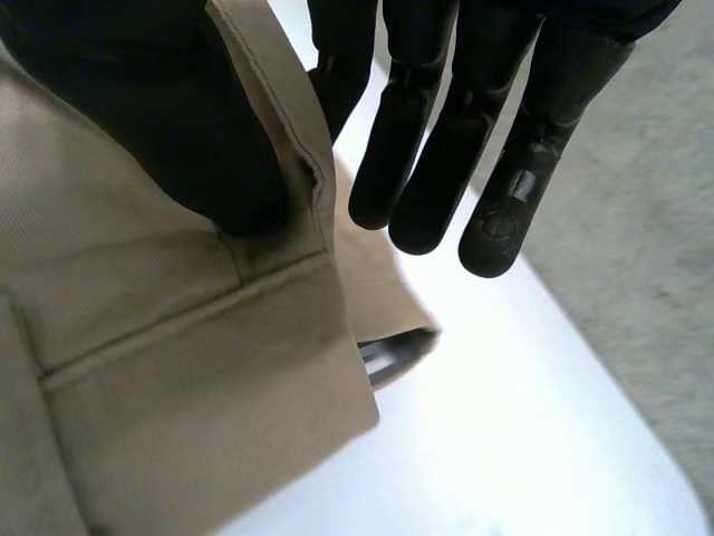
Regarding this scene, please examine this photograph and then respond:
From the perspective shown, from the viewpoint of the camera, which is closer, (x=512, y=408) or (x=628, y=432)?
(x=512, y=408)

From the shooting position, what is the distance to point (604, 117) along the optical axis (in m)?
0.517

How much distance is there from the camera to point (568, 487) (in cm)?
34.6

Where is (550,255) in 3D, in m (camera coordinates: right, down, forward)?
(0.262, -0.012, 0.581)

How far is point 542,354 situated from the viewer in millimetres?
460

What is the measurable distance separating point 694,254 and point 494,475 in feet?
1.269

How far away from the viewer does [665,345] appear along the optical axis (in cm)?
52.7

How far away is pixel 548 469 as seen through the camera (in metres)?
0.340

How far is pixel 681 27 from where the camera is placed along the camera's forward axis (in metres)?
0.463

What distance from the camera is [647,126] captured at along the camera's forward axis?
49.5 centimetres

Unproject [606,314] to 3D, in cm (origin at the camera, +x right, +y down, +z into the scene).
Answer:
(32.3, 6.4, 55.7)

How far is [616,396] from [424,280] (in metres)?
0.345

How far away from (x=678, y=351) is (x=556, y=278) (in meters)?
0.159

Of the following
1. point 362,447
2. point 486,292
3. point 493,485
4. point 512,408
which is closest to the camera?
point 362,447

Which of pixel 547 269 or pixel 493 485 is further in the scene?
pixel 547 269

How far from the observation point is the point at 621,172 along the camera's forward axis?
518 millimetres

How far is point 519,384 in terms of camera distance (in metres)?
0.388

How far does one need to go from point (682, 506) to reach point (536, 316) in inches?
10.28

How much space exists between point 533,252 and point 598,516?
12.92 inches

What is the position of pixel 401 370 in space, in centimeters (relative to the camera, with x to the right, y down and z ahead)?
(3.0, 6.5, 27.1)

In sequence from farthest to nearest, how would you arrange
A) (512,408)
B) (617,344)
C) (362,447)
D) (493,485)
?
1. (617,344)
2. (512,408)
3. (493,485)
4. (362,447)

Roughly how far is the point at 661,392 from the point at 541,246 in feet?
0.752

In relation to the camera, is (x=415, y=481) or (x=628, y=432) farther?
(x=628, y=432)
